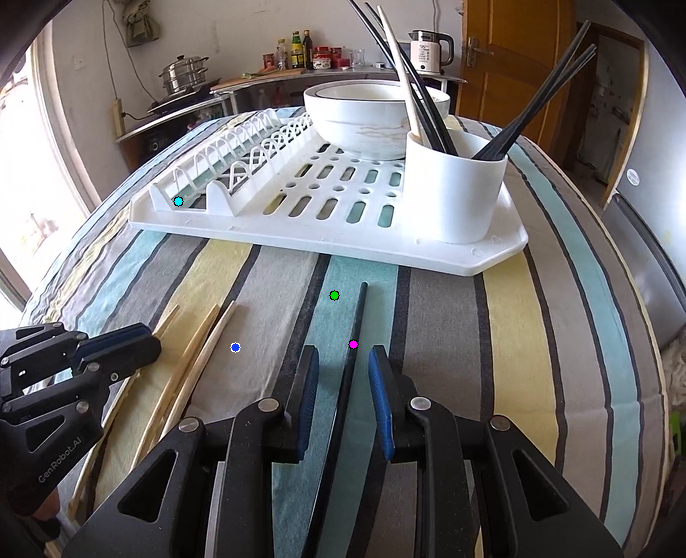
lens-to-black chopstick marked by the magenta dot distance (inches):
5.3
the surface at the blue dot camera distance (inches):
5.3
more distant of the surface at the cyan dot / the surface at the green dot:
surface at the cyan dot
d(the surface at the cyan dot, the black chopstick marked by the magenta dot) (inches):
8.6
